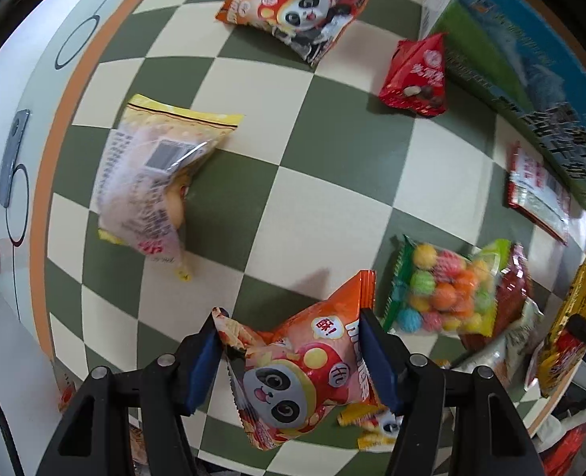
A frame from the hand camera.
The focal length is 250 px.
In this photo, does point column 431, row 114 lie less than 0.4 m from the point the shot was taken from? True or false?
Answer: true
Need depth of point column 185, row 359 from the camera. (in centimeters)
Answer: 6.7 cm or so.
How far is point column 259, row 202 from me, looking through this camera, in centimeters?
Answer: 17.0 cm, roughly.
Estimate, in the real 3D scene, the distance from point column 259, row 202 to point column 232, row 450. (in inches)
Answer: Straight line: 10.8 in.
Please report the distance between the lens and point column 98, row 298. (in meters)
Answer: Close to 0.187 m.
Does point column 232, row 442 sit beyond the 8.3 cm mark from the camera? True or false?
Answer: true
